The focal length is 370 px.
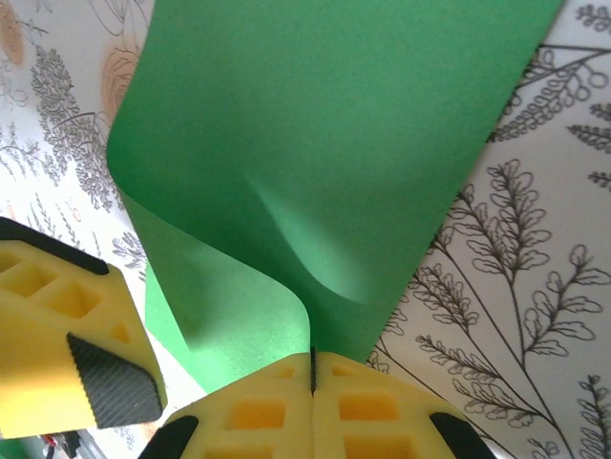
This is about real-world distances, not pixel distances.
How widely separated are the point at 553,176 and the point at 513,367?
0.038 metres

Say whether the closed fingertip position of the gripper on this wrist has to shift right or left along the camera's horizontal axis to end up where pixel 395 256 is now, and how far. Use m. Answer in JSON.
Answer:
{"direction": "right", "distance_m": 0.017}

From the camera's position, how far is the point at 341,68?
7.4cm

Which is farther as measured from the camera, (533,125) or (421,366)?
(421,366)

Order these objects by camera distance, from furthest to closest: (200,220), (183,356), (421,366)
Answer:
(183,356) > (200,220) > (421,366)

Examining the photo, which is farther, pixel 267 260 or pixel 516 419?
pixel 267 260

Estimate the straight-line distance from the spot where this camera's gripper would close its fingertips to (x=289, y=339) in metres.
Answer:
0.010

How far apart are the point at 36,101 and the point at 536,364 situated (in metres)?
0.226

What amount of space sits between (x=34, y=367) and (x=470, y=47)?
11.4 cm

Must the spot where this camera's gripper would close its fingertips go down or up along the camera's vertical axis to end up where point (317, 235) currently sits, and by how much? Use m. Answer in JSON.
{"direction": "up", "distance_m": 0.034}

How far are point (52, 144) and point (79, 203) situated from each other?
0.032 metres

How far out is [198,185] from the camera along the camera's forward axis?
0.108 meters

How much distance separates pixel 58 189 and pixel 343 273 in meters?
0.183

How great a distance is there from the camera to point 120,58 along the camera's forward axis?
125mm

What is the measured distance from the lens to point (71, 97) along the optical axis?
6.16 inches

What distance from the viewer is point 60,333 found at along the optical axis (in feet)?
0.268

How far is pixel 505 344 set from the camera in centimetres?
7.3

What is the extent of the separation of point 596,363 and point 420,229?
0.122 feet

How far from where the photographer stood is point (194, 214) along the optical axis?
0.366 ft

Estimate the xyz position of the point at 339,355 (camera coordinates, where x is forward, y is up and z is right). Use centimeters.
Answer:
(8.7, -2.9, 0.7)

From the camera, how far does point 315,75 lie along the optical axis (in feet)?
0.253

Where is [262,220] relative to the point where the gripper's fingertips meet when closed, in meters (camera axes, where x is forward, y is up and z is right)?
(0.003, 0.038, -0.013)

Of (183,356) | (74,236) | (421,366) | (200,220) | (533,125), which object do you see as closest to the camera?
(533,125)

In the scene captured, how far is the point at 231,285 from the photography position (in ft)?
0.342

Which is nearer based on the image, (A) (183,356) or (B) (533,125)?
(B) (533,125)

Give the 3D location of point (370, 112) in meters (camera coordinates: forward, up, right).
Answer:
(0.072, 0.023, 0.012)

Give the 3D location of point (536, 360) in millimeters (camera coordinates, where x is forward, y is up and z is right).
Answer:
(70, -25, 43)
